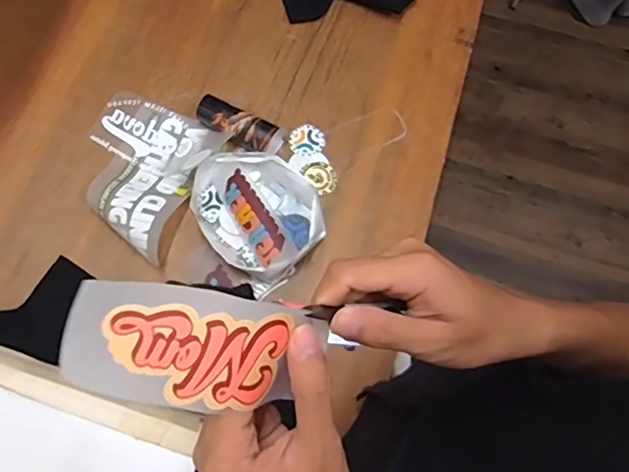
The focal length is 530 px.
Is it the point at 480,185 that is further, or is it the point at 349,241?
the point at 480,185

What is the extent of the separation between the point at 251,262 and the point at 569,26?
164.1cm

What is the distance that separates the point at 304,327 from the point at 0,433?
1.467 feet

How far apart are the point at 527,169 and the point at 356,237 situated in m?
1.132

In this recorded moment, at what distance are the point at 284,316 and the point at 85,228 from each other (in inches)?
24.29

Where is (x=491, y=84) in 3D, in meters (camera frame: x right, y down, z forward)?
(0.571, -0.498, 1.792)

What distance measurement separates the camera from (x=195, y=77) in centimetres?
86.0

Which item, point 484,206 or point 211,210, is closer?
point 211,210

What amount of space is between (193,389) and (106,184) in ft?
1.988

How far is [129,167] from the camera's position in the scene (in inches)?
31.69

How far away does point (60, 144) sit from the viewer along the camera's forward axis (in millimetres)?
816

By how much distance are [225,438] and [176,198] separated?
0.564 metres

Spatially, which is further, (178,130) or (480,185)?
(480,185)

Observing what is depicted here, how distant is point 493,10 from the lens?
1.879 meters

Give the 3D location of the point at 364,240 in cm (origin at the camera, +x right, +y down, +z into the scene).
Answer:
(7.2, 0.6, 81.0)

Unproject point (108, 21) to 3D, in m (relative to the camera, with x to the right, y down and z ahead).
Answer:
(-0.360, -0.375, 0.884)

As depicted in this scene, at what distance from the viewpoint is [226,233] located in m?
0.775

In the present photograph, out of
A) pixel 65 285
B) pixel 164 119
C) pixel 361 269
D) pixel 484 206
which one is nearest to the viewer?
pixel 361 269

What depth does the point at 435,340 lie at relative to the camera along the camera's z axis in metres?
0.291

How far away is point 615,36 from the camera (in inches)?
74.24

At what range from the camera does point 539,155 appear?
1756 mm

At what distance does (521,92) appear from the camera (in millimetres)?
1805

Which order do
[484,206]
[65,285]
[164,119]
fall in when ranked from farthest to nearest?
[484,206] > [164,119] > [65,285]
